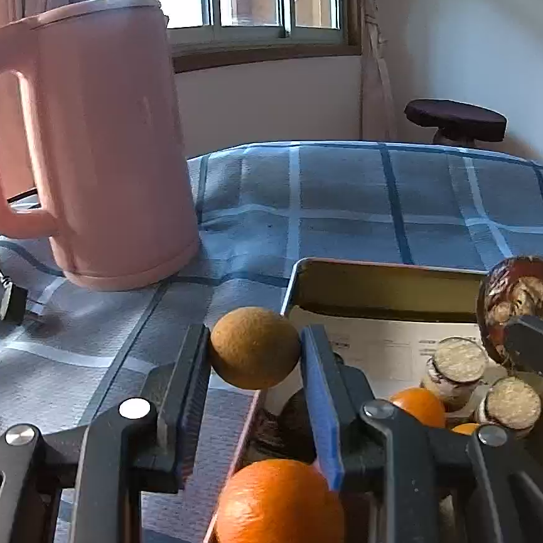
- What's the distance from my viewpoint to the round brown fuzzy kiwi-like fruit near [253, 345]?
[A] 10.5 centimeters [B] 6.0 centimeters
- [A]
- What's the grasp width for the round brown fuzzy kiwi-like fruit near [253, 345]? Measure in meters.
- 0.026 meters
